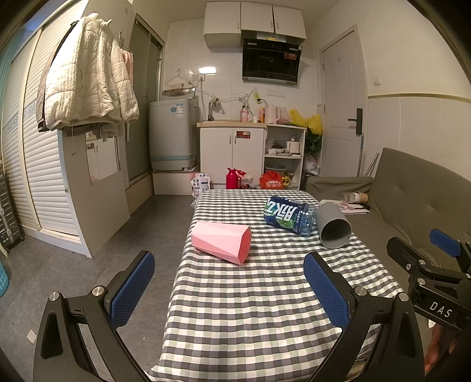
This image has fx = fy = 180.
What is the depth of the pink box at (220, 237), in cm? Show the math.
Real size ≈ 5.9 cm
Edge pixels: (219, 257), (222, 223)
Apparent size = √((222 - 219)² + (257 - 223)²) = 34 px
Depth = focal length × real size / apparent size = 180 × 5.9 / 34 = 31.2 cm
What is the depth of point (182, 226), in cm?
141.3
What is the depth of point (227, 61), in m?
1.897
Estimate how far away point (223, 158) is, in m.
1.999
